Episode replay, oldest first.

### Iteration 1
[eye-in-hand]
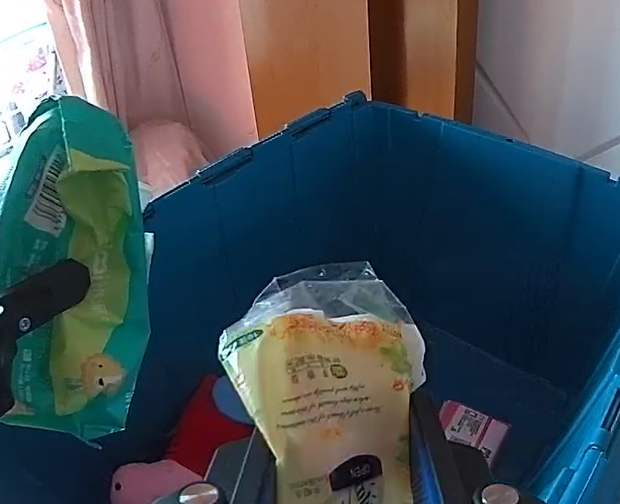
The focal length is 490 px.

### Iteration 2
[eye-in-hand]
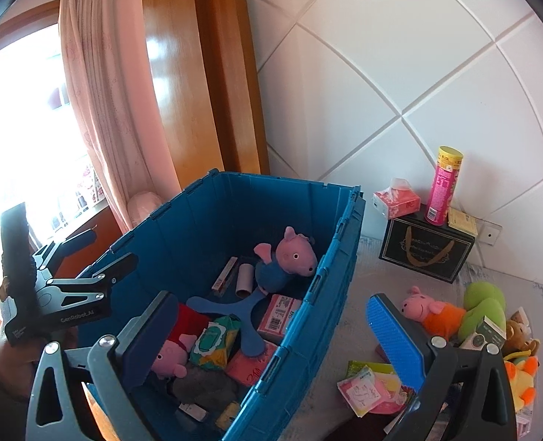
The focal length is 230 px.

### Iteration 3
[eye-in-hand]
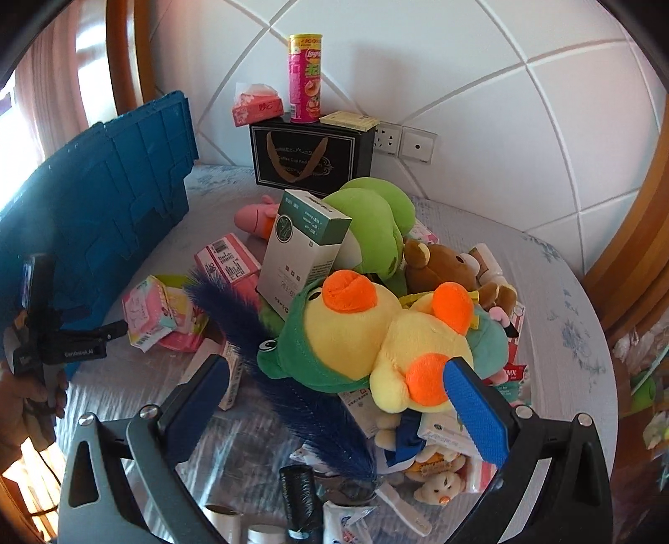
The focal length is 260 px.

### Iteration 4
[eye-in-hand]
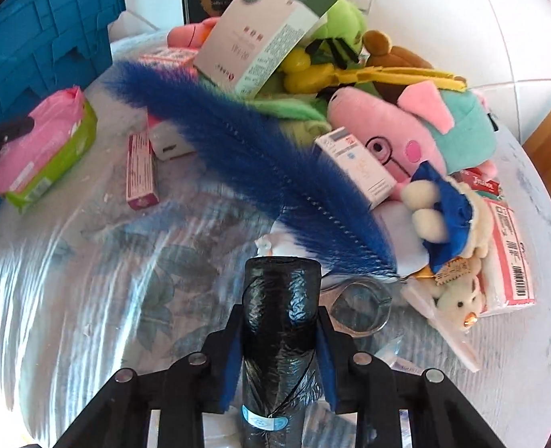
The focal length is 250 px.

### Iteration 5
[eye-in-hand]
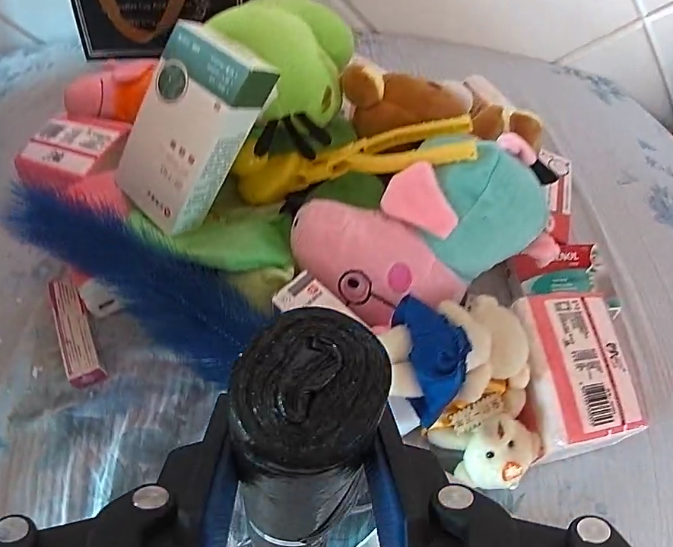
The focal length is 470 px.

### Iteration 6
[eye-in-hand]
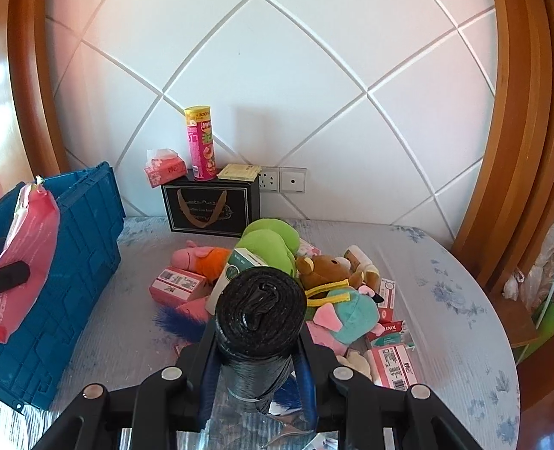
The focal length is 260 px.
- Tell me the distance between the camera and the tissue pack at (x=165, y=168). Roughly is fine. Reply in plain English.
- The tissue pack at (x=165, y=168) sits about 693mm away.
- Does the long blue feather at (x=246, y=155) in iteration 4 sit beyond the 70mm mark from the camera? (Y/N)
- Y
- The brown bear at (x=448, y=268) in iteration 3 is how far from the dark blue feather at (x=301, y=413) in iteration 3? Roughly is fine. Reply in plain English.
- 259mm
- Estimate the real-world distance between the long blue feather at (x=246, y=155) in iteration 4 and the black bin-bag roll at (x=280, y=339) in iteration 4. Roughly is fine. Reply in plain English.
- About 123mm, straight-line.
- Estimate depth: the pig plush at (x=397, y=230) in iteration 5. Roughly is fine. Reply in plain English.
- I'd estimate 315mm.
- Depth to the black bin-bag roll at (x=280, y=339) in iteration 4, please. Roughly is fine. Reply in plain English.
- The depth is 93mm.
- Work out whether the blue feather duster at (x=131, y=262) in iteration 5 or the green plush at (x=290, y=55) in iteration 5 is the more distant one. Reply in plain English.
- Farther: the green plush
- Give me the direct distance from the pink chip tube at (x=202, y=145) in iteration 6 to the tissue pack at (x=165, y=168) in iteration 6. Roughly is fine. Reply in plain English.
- Close to 133mm.
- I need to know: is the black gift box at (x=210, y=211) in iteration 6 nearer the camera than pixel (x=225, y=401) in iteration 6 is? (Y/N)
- N
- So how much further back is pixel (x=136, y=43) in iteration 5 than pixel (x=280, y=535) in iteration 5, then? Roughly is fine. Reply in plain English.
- Pixel (x=136, y=43) in iteration 5 is farther by 449mm.
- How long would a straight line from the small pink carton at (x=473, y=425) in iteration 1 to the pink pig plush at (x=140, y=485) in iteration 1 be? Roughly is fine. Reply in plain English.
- The distance is about 343mm.
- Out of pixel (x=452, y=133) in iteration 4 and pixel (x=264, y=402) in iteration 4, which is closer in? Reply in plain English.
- It's pixel (x=264, y=402) in iteration 4.
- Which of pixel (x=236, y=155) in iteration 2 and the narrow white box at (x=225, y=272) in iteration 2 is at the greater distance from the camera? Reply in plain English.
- Pixel (x=236, y=155) in iteration 2 is further.
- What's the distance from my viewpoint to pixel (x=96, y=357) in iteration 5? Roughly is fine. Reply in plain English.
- Its depth is about 313mm.
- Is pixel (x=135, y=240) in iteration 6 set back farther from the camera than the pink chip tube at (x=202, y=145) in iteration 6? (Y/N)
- Y
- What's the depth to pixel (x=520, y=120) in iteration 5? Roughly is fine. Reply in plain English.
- Around 368mm.
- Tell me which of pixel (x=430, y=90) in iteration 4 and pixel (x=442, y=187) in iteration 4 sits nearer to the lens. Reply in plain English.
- Closer: pixel (x=442, y=187) in iteration 4
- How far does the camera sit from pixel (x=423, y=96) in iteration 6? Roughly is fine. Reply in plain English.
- Close to 644mm.
